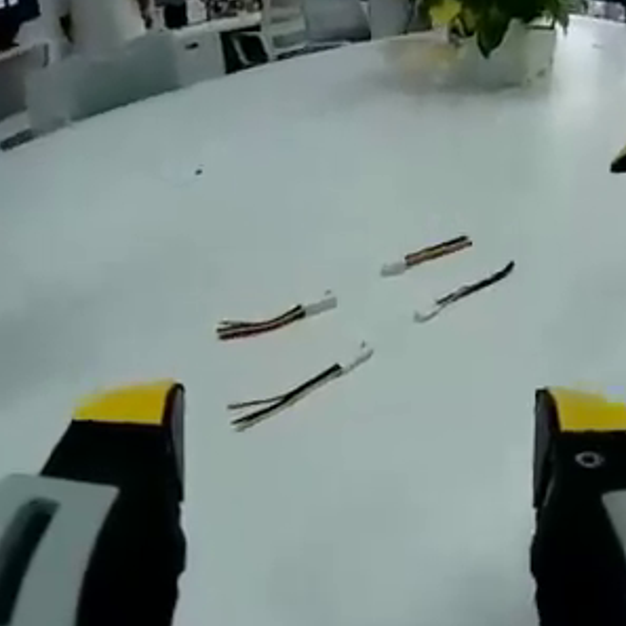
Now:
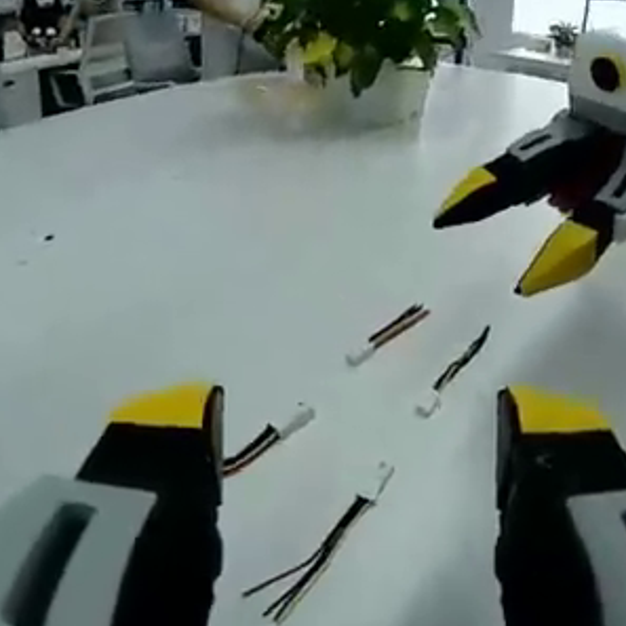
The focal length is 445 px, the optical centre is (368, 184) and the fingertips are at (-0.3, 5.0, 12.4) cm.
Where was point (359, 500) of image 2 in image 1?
[335, 367]
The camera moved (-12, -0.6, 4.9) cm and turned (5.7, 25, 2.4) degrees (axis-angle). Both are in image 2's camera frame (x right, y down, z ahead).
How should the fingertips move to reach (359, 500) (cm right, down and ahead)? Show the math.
Same point in image 1: (335, 367)
Lens distortion: large, but it mostly cancels out here
Corrected for the turn = (335, 367) rotated by (-5.7, -25, -2.4) degrees = (122, 459)
Parallax in x = 122 − 359 = -237 px
Pixels from centre = 122 − 368 = -246 px
Depth = (focal length × move right − pixels from centre × move ahead) / parallax = (445 × (-12) − (-246) × 4.9) / (-237) = (-5340 − (-1205.4)) / (-237) = -4134.6 / (-237) = 17.4 cm
Right of the camera ≈ -0.5 cm
Down from the camera ≈ 15.2 cm
From the fingertips = (right, down, depth) − fingertips = (-0.5, 15.2, 17.4) − (-0.3, 5.0, 12.4) = (-0.2, 10.2, 5.0) cm
Would closing now pinch that exact spot? no
